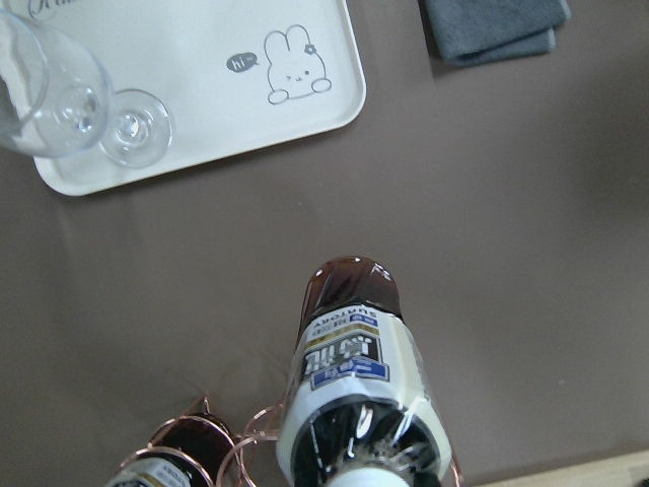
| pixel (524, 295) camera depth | 0.45 m |
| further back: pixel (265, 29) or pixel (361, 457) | pixel (265, 29) |
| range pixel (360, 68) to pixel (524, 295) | 0.27 m |
